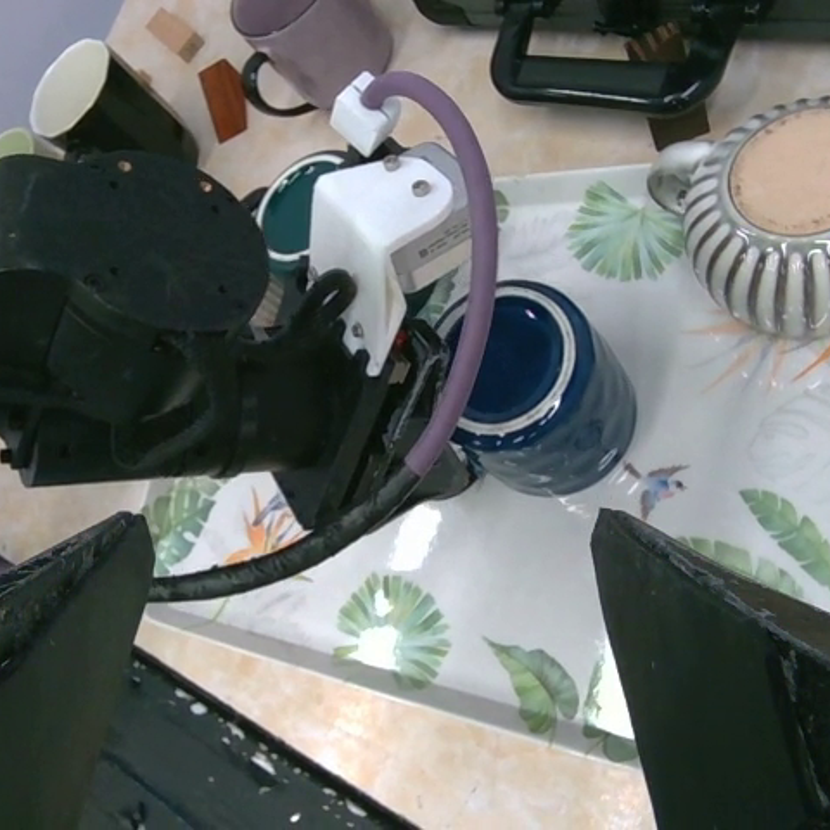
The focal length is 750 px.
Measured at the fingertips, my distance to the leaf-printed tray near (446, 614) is 26.9 cm.
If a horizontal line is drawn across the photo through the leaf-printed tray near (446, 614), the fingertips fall above it.
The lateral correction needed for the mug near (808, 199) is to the right.
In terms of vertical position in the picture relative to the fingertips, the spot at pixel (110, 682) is further down.
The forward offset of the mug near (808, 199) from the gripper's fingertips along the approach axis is 18.0 cm.
